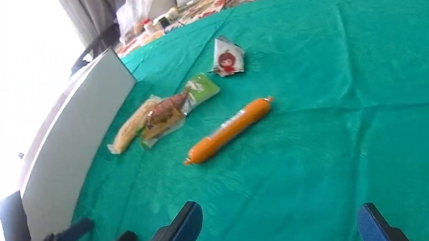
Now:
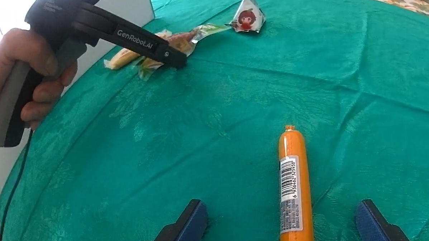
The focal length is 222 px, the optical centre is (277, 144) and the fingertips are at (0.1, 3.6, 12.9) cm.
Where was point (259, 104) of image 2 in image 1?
[273, 155]
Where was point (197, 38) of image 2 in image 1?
[188, 105]
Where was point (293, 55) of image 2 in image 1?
[286, 87]
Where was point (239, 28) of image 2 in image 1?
[223, 72]
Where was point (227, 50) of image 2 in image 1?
[221, 101]
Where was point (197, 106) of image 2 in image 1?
[218, 174]
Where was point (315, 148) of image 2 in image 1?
[338, 184]
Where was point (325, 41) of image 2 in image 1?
[310, 56]
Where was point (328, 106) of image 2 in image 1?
[337, 134]
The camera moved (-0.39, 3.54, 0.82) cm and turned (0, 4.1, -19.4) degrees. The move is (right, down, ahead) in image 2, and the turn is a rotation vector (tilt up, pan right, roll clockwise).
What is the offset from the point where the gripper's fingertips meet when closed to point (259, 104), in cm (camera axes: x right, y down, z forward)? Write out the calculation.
Same point in image 1: (273, 155)
Lens distortion: small
With the camera's turn undone = (273, 155) rotated by (0, -4.1, 19.4) degrees = (254, 150)
Parallax in y = 150 - 104 = 46 px
Pixels from centre = 150 - 144 = 6 px
Depth = (focal length · move down - pixels from centre · move ahead) / parallax = (222 · 3.54 - 6 · 0.82) / 46 = (785.88 - 4.92) / 46 = 780.96 / 46 = 17.0 cm
Right of the camera = (x - centre x) · depth / focal length = (259 - 277) · 17.0 / 222 = -1.4 cm
Down from the camera = (y - centre y) · depth / focal length = (104 - 144) · 17.0 / 222 = -3.1 cm
Offset = (right, down, depth) - fingertips = (-1.4, -3.1, 17.0) - (0.1, 3.6, 12.9) = (-1.5, -6.7, 4.1) cm
Between the fingers? no
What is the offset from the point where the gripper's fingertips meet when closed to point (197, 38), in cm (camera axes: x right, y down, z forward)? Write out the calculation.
Same point in image 1: (188, 105)
Lens distortion: too large to triangulate
Estimated depth ≈ 22.6 cm
Right of the camera ≈ -9.4 cm
Down from the camera ≈ -12.4 cm
Offset = (right, down, depth) - fingertips = (-9.4, -12.4, 22.6) - (0.1, 3.6, 12.9) = (-9.5, -16.0, 9.7) cm
Between the fingers? no
